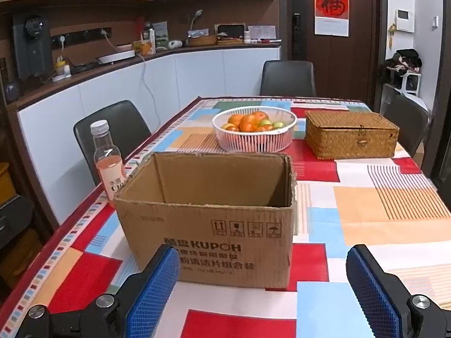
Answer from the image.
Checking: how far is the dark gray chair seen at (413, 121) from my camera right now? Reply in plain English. The range from the camera to the dark gray chair seen at (413, 121) is 32.3 inches.
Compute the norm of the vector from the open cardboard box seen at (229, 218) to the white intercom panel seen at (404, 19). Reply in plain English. In the real scene, the open cardboard box seen at (229, 218) and the white intercom panel seen at (404, 19) are separated by 99.4 inches, point to point.
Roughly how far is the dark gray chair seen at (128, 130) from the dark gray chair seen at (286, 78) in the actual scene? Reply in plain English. The 3D distance between the dark gray chair seen at (128, 130) and the dark gray chair seen at (286, 78) comes to 46.4 inches.
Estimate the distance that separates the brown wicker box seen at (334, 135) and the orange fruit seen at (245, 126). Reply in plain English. The brown wicker box seen at (334, 135) and the orange fruit seen at (245, 126) sit about 9.5 inches from each other.
